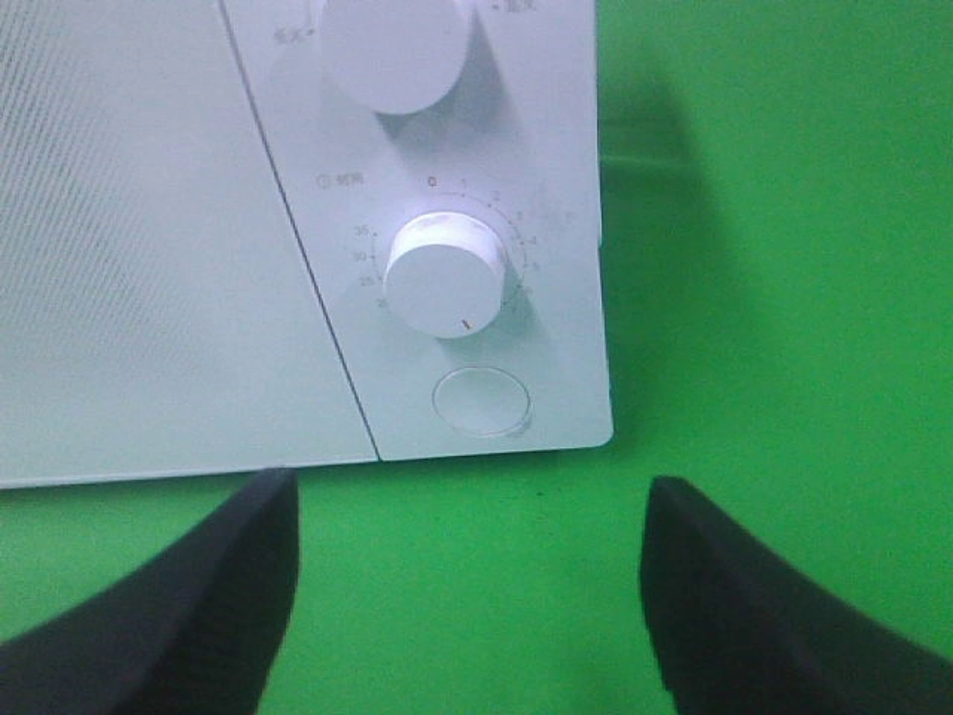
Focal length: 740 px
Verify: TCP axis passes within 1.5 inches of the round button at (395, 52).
No.

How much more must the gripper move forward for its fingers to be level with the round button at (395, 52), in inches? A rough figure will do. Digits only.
4

